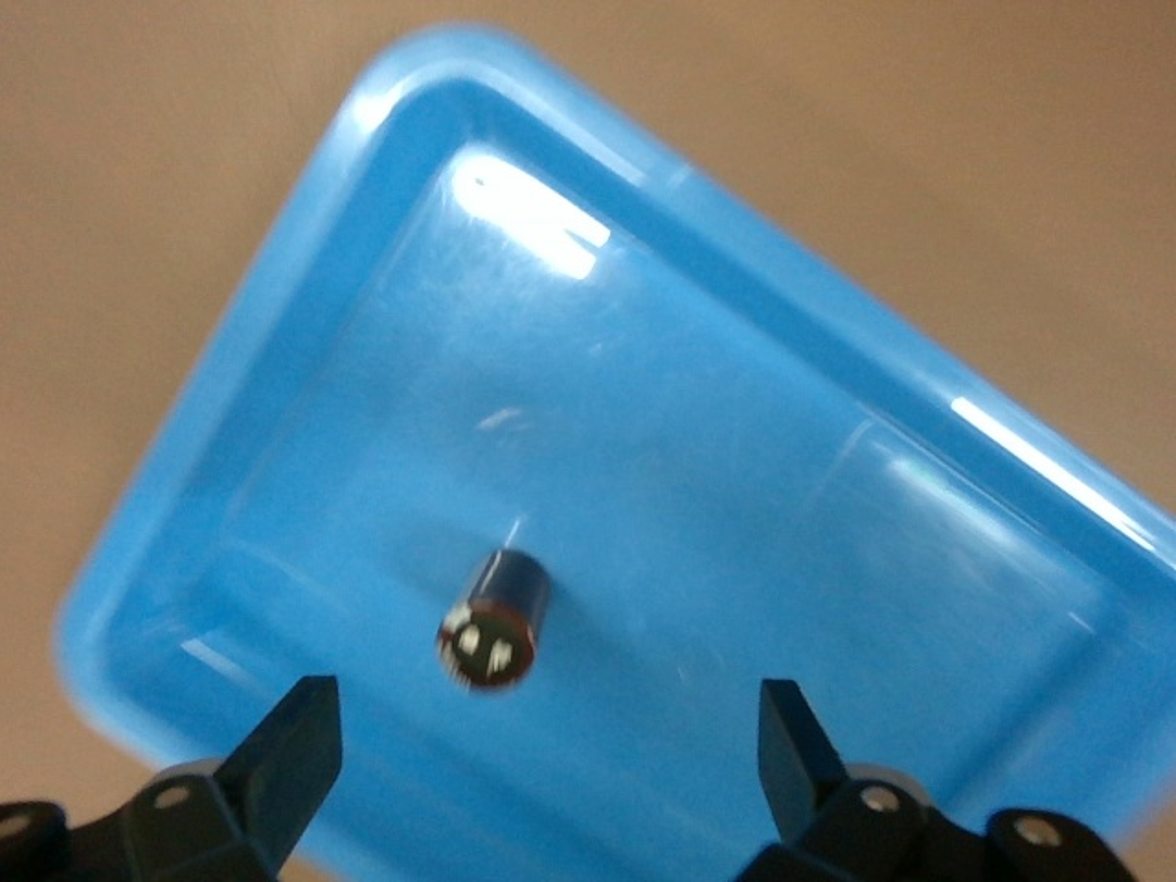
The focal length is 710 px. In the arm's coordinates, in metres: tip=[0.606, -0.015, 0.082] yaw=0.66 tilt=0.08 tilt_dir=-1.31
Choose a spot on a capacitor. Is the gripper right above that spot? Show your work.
Capacitor: pixel (497, 616)
Where the gripper would land: (573, 580)
Offset right in the image ≈ -0.019 m
Offset up in the image ≈ 0.006 m (measured in the arm's xy plane; from this camera angle, the point appears below the landing spot)
Image right, in the arm's axes = (cos(yaw), sin(yaw)) = (cos(0.66), sin(0.66)) = (0.790, 0.613)
Image up, in the arm's axes = (-sin(yaw), cos(yaw)) = (-0.613, 0.790)
Move = offset right × image right + offset up × image up = -0.019 × (0.790, 0.613) + 0.006 × (-0.613, 0.790) = (-0.019, -0.007) m
New position = tip + move = (0.606, -0.015) + (-0.019, -0.007) = (0.587, -0.022) m
Length of the move = √((-0.019)² + (-0.007)²) = 0.02025 m
Lined up (within 0.02 m)? 0.02025 ≥ 0.02, so no
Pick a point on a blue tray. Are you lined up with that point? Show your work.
Blue tray: pixel (735, 462)
Where the gripper would land: (573, 580)
Offset right in the image ≈ 0.057 m
Offset up in the image ≈ 0.043 m
Image right, in the arm's axes = (cos(yaw), sin(yaw)) = (cos(0.66), sin(0.66)) = (0.790, 0.613)
Image up, in the arm's axes = (-sin(yaw), cos(yaw)) = (-0.613, 0.790)
Move = offset right × image right + offset up × image up = 0.057 × (0.790, 0.613) + 0.043 × (-0.613, 0.790) = (0.019, 0.069) m
New position = tip + move = (0.606, -0.015) + (0.019, 0.069) = (0.625, 0.054) m
Length of the move = √(0.019² + 0.069²) = 0.072 m
Lined up (within 0.02 m)? 0.072 ≥ 0.02, so no
